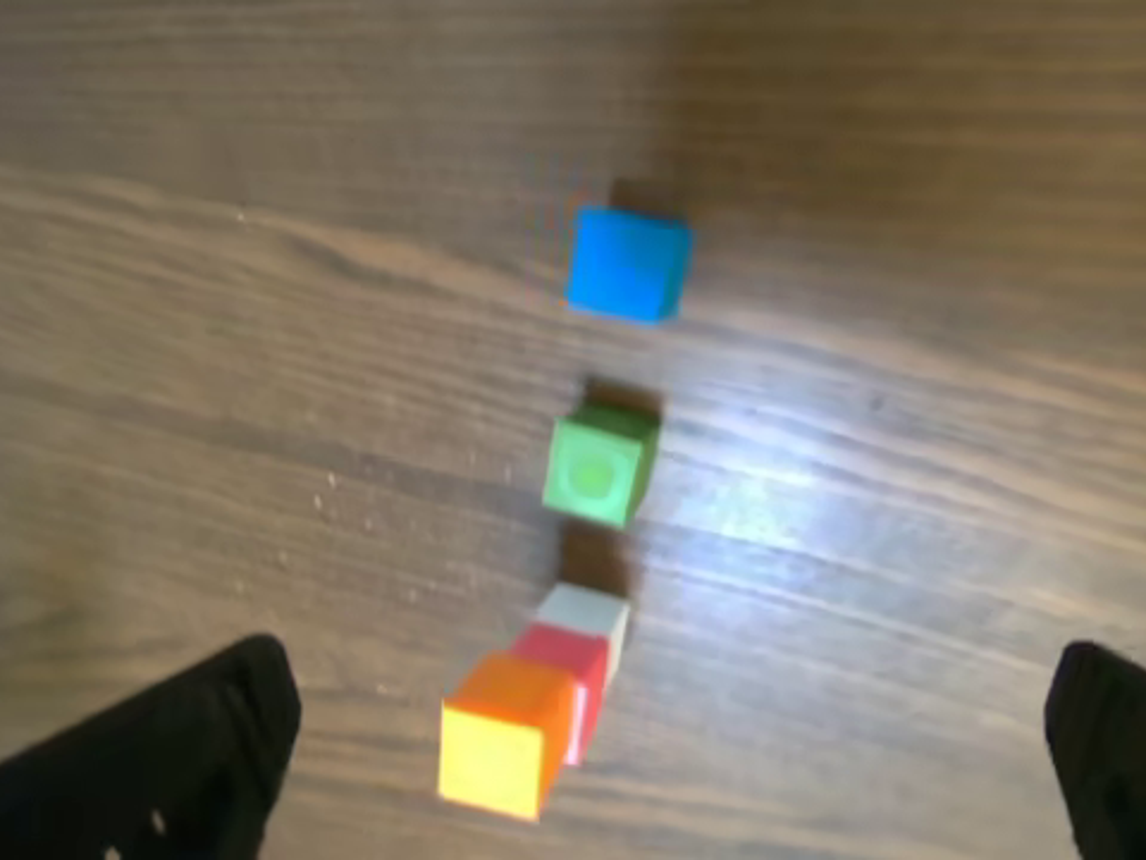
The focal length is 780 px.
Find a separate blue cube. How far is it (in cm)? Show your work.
Position in the image: (633, 249)
Edges: (573, 255), (683, 276)
Size in the image = sqrt((683 - 573)^2 + (276 - 255)^2) = 112 px
Actual size: about 3.1 cm
Depth = focal length * actual size / size in the image = 780 * 3.1 / 112 = 21.6 cm
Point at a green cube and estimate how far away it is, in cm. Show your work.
Position in the image: (607, 433)
Edges: (552, 453), (648, 473)
Size in the image = sqrt((648 - 552)^2 + (473 - 453)^2) = 98 px
Actual size: about 2.8 cm
Depth = focal length * actual size / size in the image = 780 * 2.8 / 98 = 22.3 cm
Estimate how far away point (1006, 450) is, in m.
0.225
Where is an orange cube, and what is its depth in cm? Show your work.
Position in the image: (507, 717)
Edges: (441, 717), (566, 749)
Size in the image = sqrt((566 - 441)^2 + (749 - 717)^2) = 129 px
Actual size: about 3.2 cm
Depth = focal length * actual size / size in the image = 780 * 3.2 / 129 = 19.3 cm
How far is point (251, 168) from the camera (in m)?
0.251
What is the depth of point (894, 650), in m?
0.244
